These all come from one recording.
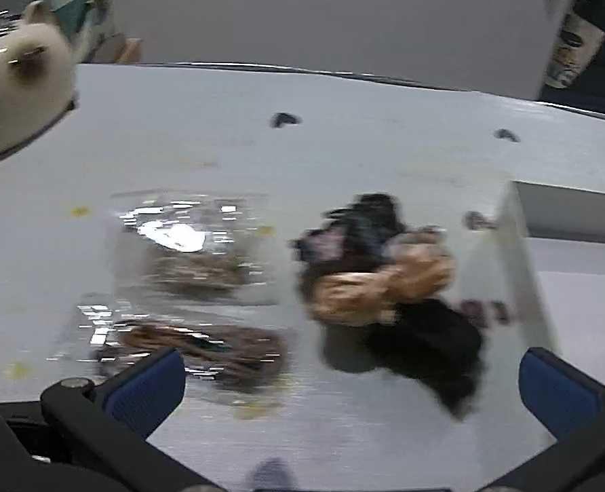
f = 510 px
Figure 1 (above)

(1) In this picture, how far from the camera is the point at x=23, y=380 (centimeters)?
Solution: 29.8 centimeters
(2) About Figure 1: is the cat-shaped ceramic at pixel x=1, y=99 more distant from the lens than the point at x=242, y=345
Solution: yes
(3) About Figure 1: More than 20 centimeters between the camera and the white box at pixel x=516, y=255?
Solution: yes
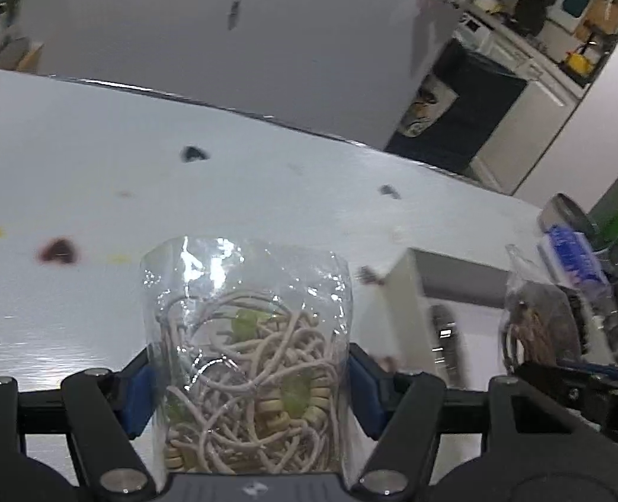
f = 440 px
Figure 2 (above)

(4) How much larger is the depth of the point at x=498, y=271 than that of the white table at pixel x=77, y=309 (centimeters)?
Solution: 18.2 centimeters
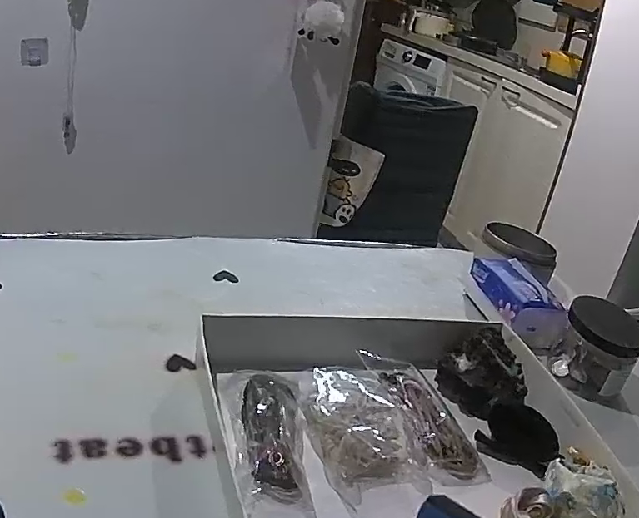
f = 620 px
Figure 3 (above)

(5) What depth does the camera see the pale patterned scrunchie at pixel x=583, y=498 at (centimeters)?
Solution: 41.3 centimeters
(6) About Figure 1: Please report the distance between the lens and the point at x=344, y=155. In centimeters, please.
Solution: 49.5 centimeters
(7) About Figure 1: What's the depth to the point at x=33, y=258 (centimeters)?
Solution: 36.9 centimeters
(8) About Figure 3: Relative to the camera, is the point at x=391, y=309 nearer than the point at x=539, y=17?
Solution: yes
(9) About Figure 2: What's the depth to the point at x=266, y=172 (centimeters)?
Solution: 49.5 centimeters
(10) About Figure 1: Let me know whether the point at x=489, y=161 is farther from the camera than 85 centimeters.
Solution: no
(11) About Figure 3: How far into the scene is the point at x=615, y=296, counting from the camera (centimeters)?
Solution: 194.6 centimeters
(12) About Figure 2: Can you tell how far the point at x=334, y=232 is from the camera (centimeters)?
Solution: 47.2 centimeters
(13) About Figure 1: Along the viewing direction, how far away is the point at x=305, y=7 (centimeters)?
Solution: 112.3 centimeters
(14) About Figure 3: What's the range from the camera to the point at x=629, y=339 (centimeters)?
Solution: 61.7 centimeters
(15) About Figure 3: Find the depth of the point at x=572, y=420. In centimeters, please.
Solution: 51.8 centimeters
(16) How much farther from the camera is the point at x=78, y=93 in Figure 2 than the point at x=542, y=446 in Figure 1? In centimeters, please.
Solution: 16.4 centimeters
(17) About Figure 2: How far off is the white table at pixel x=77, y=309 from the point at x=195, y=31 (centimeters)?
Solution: 95.8 centimeters
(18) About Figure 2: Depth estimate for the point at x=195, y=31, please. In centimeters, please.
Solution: 101.6 centimeters
